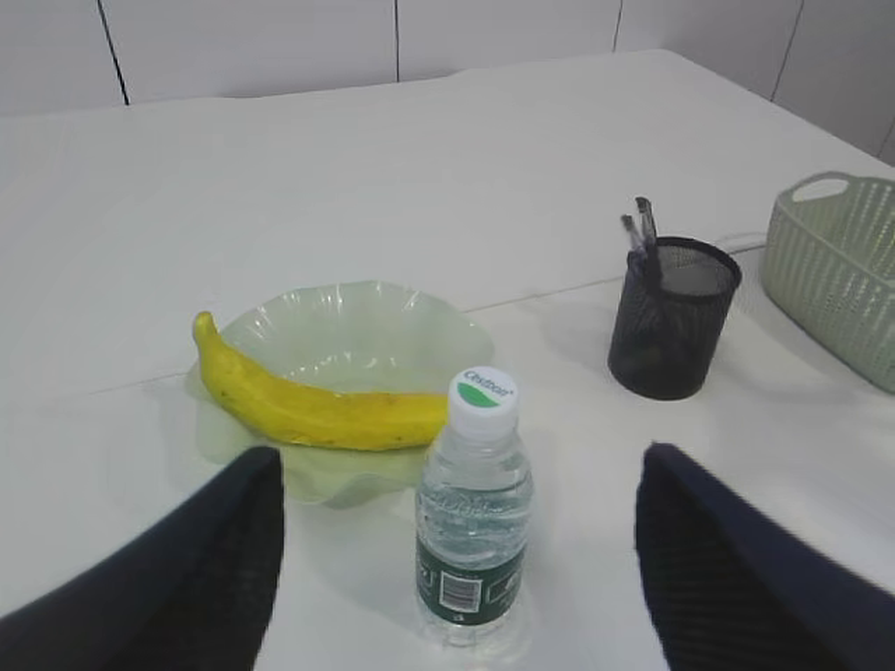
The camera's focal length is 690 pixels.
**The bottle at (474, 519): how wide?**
5.6 centimeters

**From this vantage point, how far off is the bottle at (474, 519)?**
32.8 centimeters

